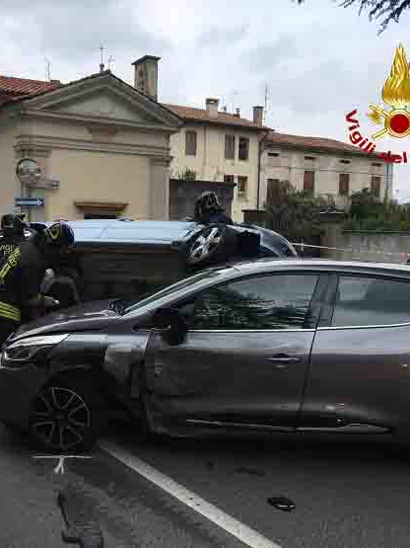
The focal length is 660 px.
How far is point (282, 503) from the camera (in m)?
4.070
